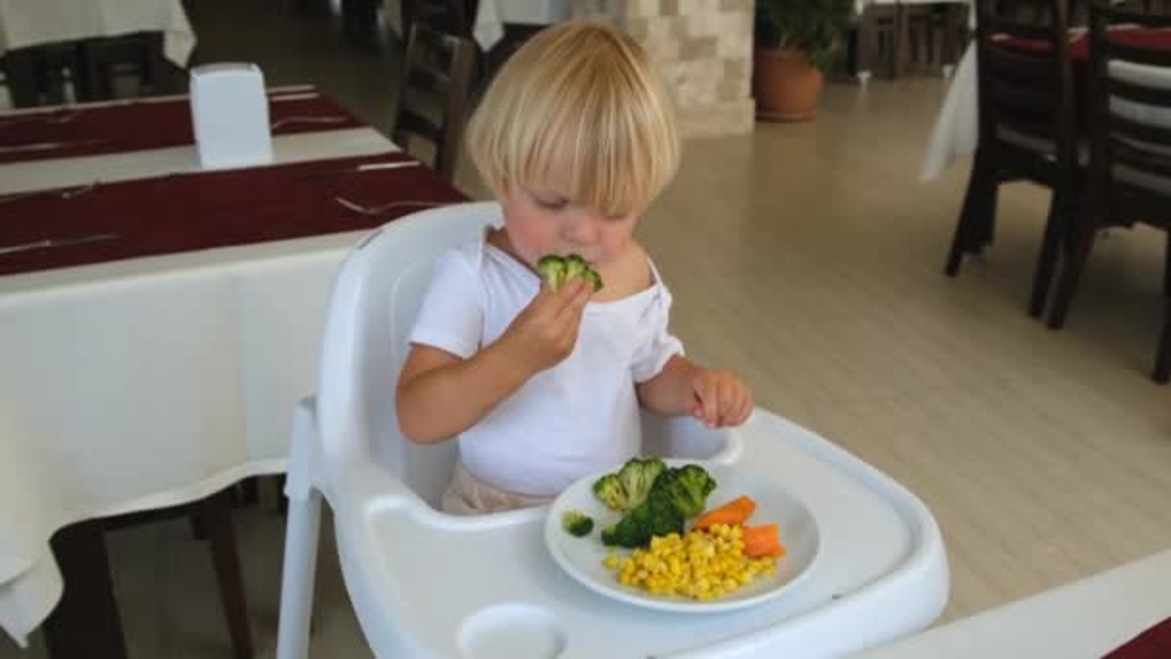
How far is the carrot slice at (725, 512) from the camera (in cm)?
83.8
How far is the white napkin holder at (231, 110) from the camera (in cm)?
177.9
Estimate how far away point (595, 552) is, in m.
0.822
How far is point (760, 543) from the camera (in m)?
0.800
